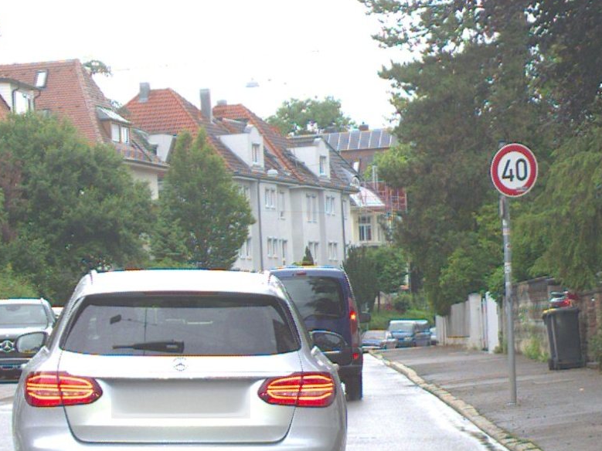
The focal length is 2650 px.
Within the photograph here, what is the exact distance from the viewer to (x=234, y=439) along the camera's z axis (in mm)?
12996

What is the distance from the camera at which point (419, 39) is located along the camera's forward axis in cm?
7847

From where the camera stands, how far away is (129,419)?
1297 cm

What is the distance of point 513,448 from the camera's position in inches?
898

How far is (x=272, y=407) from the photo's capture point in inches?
513

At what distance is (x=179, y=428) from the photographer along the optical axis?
12984 millimetres

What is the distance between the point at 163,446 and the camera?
12960 millimetres

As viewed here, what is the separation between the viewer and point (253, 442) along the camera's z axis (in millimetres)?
13000

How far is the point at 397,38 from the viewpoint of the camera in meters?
79.1
